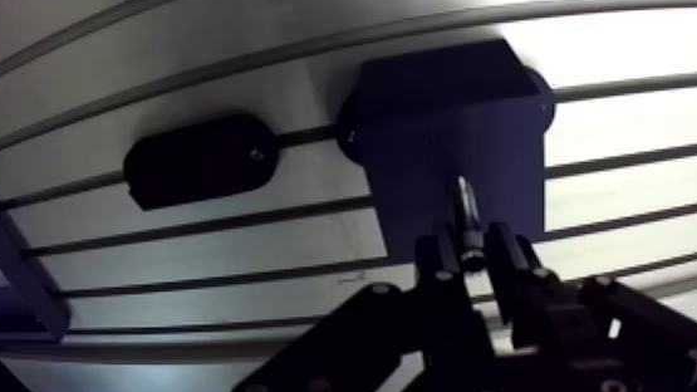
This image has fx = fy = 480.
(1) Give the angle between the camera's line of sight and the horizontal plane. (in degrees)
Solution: 55
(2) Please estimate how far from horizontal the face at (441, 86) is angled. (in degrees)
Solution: 88
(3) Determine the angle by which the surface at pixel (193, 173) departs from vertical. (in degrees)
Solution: 77
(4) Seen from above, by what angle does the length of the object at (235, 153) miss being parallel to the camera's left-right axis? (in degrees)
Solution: 12
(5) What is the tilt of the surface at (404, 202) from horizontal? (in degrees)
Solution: 0
